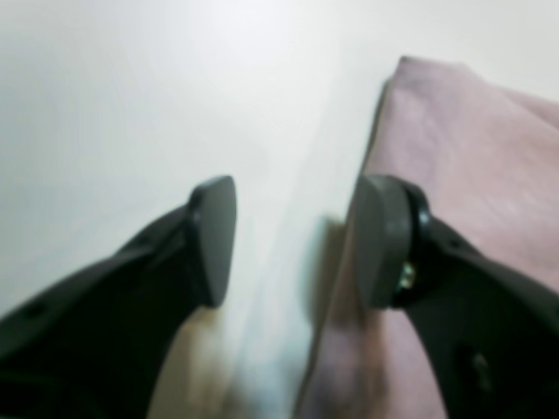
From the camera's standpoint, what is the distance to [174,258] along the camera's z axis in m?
0.08

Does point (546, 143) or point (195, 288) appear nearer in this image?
point (195, 288)

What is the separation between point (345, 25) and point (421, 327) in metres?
0.13

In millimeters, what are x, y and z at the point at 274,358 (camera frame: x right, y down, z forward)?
(-2, 66, 140)

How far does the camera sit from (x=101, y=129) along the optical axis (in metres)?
0.12

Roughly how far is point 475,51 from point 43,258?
210mm

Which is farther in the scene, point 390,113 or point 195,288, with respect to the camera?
point 390,113

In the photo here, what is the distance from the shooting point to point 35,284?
0.13 m

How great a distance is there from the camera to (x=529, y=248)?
0.14 metres

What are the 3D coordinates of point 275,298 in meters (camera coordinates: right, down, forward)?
(-0.001, 0.039, 0.139)

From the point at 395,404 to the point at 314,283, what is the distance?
5.9 cm

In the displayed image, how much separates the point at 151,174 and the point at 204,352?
78 millimetres

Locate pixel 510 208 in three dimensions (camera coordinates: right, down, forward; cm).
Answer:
(11.3, 0.0, 14.7)

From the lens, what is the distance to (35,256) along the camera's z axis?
0.13 meters

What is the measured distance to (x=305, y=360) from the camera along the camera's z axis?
142 millimetres

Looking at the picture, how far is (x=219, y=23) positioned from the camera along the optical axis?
0.424ft

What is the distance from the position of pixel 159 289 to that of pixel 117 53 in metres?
0.10

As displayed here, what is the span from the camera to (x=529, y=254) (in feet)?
0.47

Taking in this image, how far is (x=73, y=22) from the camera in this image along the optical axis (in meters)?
0.12

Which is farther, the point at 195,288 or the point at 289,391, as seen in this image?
the point at 289,391

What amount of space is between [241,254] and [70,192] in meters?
0.07
